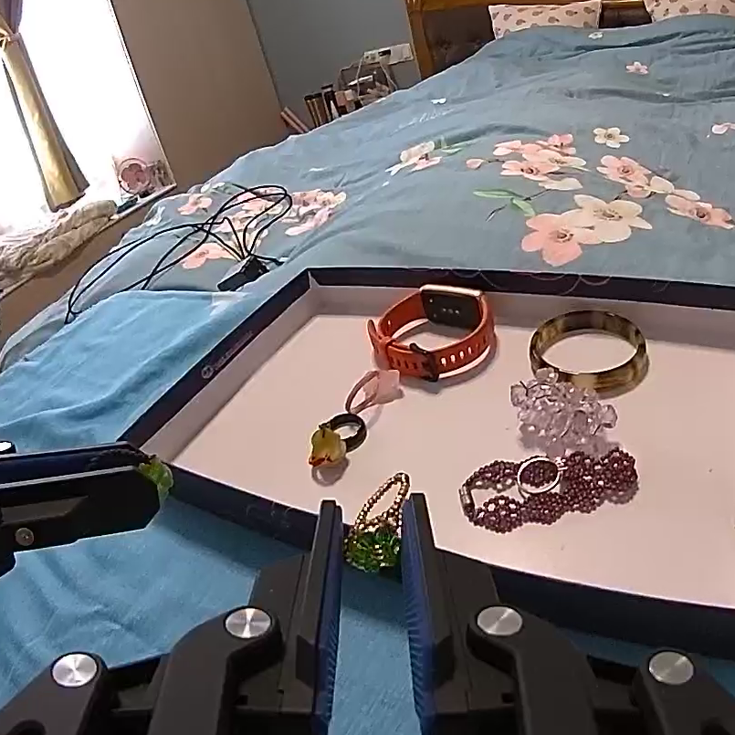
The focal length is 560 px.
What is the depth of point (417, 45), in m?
2.118
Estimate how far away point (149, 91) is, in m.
2.152
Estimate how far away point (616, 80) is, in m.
1.161
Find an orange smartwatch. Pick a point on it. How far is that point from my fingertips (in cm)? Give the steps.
Where the fingertips would meet: at (371, 534), depth ≈ 12.9 cm
Orange smartwatch: at (443, 305), depth ≈ 32.3 cm
Forward = object depth - fingertip depth = 32.3 - 12.9 = 19.4 cm
Right of the fingertips ≈ 4.3 cm
Down from the fingertips ≈ -8.0 cm
Straight-line distance = √(forward² + right² + down²) = √(19.4² + 4.3² + (-8.0)²) = 21.4 cm
